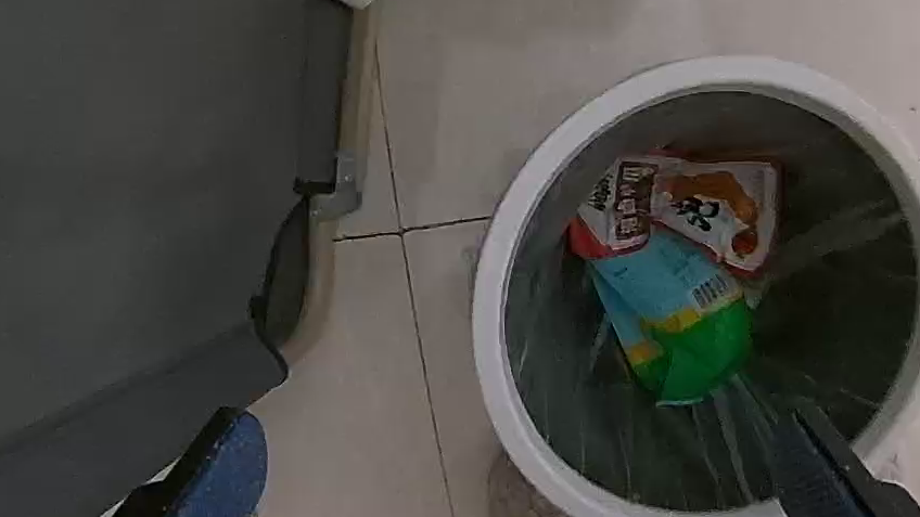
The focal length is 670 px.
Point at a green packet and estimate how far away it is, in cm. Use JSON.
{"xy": [675, 309], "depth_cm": 43.4}
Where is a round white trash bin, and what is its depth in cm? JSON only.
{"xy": [814, 103], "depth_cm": 29.0}
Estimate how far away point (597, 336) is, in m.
0.450
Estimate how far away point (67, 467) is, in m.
0.235
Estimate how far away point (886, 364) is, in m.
0.314
